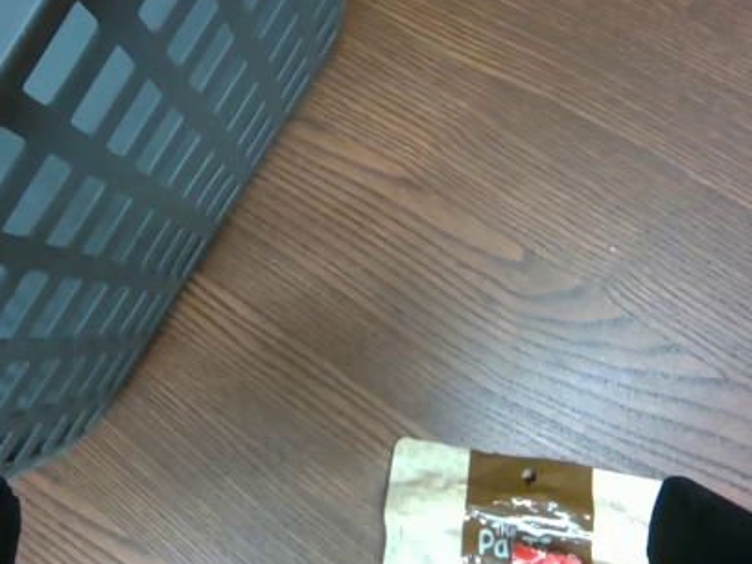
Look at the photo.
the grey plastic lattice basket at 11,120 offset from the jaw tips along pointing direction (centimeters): 7.6
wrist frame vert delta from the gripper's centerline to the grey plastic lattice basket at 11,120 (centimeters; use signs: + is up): +4.8
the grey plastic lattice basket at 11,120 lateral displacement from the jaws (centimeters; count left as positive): +7.5
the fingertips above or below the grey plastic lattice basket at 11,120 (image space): below
